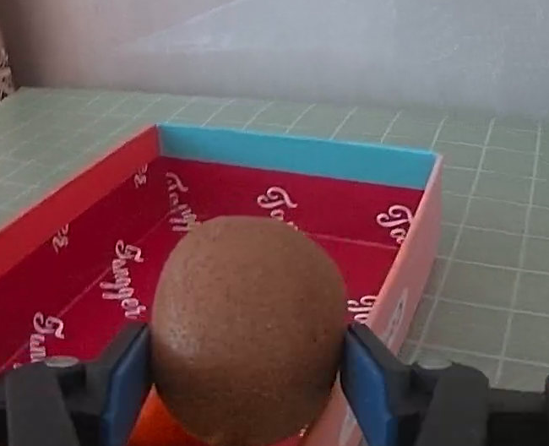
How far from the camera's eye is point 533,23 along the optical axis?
45.6 cm

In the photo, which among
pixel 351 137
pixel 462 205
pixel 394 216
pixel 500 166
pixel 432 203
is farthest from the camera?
pixel 351 137

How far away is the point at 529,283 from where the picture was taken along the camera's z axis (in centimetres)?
29.5

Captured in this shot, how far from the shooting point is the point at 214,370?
0.373 feet

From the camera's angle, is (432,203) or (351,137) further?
(351,137)

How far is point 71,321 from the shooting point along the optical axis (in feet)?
0.970

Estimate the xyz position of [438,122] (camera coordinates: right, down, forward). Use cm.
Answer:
(12.6, -7.6, 46.4)

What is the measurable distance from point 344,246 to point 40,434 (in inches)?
10.67

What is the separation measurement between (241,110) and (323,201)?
0.216 metres

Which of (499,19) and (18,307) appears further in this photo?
(499,19)

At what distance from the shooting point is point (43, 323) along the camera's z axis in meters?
0.291

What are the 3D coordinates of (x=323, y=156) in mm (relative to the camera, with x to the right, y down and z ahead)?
(25, -34, 325)

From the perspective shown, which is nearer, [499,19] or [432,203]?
[432,203]

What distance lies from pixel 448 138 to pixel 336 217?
0.483 ft

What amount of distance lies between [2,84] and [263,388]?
0.676 metres

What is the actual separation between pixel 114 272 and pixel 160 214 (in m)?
0.055

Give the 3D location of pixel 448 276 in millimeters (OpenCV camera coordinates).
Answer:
(88, 28, 308)

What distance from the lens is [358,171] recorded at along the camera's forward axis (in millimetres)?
318

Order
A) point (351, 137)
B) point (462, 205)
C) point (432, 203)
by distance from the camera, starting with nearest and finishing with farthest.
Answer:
point (432, 203) → point (462, 205) → point (351, 137)

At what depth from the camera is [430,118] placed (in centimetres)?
46.9

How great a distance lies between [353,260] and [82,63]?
1.584 ft

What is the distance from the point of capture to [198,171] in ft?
1.184

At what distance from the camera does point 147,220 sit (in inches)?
14.21
